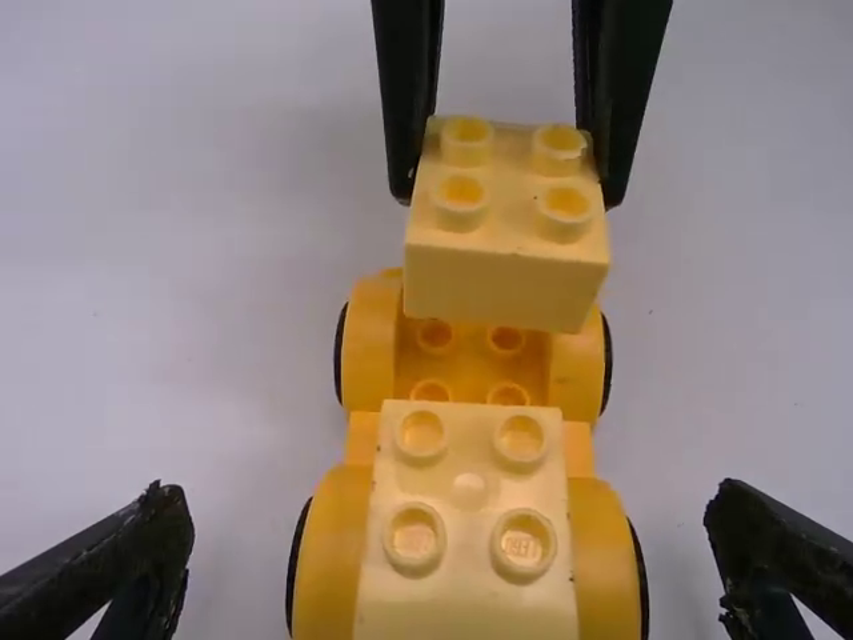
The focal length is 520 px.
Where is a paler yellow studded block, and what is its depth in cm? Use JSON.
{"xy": [508, 247], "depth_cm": 8.1}
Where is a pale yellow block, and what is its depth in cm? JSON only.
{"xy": [467, 560], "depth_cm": 7.8}
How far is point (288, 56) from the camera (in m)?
0.239
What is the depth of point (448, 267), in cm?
8.3
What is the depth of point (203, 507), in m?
0.122
